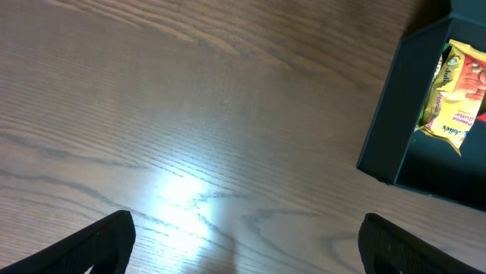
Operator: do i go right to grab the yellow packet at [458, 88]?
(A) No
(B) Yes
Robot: (B)
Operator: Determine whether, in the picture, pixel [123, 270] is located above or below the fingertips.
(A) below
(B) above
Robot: (A)
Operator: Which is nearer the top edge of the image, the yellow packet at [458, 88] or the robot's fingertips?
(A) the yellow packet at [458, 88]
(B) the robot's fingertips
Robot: (A)
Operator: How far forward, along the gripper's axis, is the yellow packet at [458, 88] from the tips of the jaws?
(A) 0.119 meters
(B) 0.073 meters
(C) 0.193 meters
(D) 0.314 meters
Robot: (C)
